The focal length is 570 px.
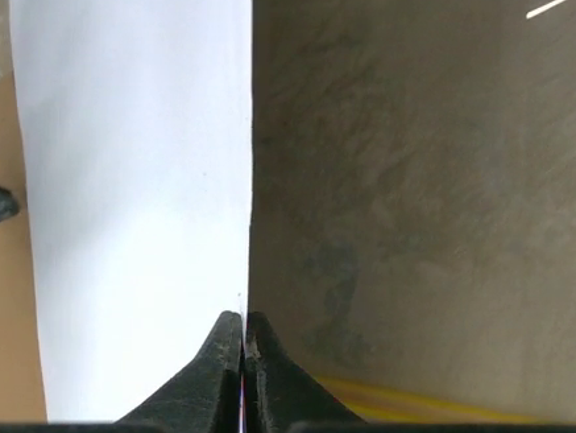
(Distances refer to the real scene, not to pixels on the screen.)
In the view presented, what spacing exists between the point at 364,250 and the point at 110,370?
0.143 m

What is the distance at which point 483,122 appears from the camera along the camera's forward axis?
0.732ft

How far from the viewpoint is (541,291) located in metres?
0.214

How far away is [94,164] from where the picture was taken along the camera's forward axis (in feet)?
0.954

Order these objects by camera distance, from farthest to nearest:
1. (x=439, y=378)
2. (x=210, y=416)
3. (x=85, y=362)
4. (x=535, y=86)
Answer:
1. (x=85, y=362)
2. (x=439, y=378)
3. (x=535, y=86)
4. (x=210, y=416)

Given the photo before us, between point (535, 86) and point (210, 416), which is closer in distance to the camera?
point (210, 416)

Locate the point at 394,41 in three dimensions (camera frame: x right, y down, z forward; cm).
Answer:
(4.2, -7.0, 24.0)

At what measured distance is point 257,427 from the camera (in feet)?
0.244

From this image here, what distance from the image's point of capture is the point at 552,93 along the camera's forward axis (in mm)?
211

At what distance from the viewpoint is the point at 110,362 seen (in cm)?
28.3

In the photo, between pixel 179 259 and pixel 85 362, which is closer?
pixel 179 259

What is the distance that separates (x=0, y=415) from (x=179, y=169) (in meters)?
0.287

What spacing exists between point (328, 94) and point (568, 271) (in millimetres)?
120

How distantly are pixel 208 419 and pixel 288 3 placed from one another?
22.6 cm

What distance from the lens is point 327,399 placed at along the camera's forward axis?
87mm

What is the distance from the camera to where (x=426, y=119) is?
0.235 meters

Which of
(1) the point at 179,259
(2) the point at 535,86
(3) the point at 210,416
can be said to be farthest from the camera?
(1) the point at 179,259

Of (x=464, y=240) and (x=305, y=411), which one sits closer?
(x=305, y=411)

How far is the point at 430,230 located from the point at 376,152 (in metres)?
0.040

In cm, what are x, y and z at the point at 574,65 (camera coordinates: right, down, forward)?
(9.8, -5.1, 20.7)

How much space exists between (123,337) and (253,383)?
0.202 meters

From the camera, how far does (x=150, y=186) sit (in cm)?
26.6

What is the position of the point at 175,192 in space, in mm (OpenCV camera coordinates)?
(-51, -11, 257)
